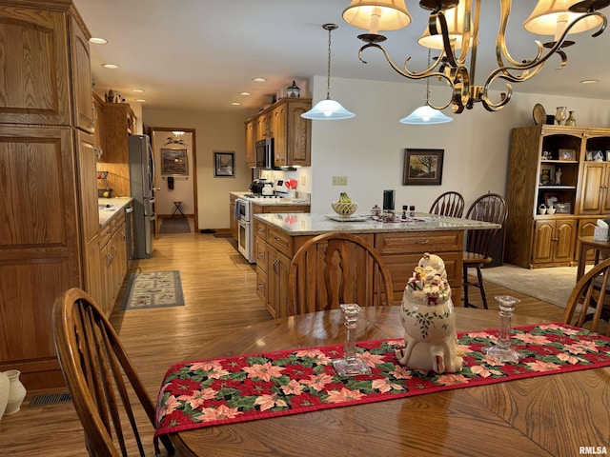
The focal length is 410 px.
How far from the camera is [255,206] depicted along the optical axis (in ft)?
17.1

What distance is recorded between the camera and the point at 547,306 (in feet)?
13.0

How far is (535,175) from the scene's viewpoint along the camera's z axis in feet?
17.8

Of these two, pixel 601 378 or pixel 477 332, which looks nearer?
pixel 601 378

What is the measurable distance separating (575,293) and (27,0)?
9.32 ft

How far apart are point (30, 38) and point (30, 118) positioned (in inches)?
16.2

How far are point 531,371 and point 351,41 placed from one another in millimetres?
3203

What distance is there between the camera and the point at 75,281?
2.33m

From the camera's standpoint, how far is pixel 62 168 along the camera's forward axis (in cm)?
224

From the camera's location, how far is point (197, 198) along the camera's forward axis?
8.19 m

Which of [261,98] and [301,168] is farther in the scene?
[261,98]

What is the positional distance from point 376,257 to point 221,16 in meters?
2.32

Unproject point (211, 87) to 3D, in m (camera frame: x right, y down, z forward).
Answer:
(-1.28, -1.93, 5.57)

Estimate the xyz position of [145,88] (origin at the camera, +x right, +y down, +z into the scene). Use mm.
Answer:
(-2226, -1960, 5703)

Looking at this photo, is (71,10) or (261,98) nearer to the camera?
(71,10)

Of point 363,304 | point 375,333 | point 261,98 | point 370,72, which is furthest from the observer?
point 261,98

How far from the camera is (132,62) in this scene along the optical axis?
436cm

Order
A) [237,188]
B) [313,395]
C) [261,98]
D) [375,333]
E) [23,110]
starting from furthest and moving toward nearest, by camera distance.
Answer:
[237,188] → [261,98] → [23,110] → [375,333] → [313,395]

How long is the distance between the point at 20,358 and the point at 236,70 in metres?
3.54

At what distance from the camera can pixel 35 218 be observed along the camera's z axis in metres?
2.23

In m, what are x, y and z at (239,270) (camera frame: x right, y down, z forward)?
(-0.82, 0.54, 5.16)

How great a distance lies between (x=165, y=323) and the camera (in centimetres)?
340

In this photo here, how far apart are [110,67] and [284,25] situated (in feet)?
8.03
